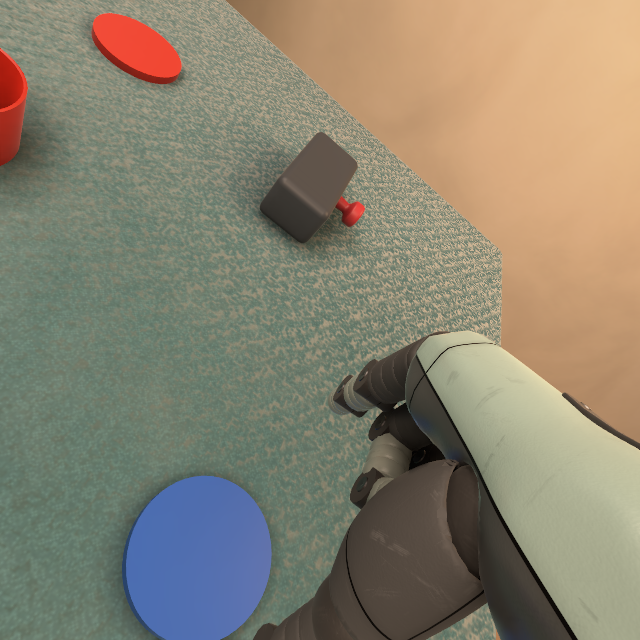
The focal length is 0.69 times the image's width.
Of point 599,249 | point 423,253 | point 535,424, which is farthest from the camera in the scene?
point 599,249

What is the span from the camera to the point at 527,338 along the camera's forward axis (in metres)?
1.726

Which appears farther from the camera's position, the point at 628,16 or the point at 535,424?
the point at 628,16

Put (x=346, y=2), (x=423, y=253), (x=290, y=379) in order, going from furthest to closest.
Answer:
1. (x=346, y=2)
2. (x=423, y=253)
3. (x=290, y=379)

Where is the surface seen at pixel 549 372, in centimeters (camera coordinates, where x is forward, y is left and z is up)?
(180.1, -91.8, -21.0)

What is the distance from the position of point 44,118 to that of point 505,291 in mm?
1546

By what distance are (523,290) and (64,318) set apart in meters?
1.584

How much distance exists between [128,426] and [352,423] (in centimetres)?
17.9

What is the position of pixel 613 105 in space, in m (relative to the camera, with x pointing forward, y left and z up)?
(1.168, -0.761, 0.556)

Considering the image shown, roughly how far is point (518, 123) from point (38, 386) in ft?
4.477

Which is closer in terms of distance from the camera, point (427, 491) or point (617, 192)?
point (427, 491)

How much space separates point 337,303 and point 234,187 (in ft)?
0.501

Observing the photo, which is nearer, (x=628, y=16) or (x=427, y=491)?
(x=427, y=491)

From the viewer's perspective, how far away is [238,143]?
483 mm

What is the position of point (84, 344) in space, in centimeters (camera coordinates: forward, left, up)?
(28.5, 14.9, -1.6)

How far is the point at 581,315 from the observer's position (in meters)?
1.593

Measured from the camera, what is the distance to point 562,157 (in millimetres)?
1283

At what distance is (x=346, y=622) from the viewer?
10.2 centimetres

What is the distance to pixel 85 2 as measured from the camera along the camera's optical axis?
0.454 meters

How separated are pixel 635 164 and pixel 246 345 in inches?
53.40

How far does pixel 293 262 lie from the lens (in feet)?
1.438

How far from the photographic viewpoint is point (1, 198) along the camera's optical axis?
0.990 ft

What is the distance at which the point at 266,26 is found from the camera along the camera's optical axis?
1291 mm
